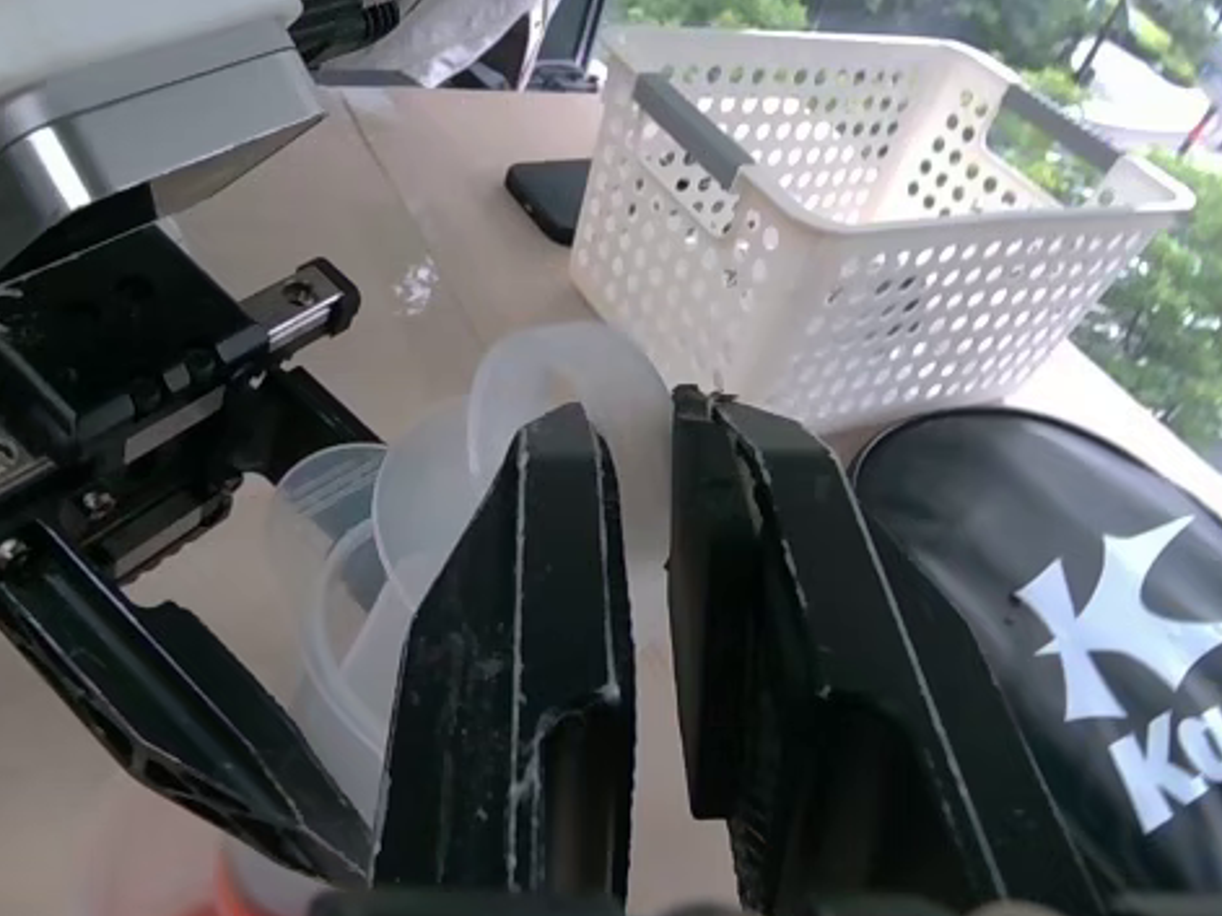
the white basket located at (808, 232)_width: 24.3 centimetres
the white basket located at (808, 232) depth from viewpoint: 35.8 centimetres
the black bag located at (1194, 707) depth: 32.8 centimetres
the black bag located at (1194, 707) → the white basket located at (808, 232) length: 20.0 centimetres
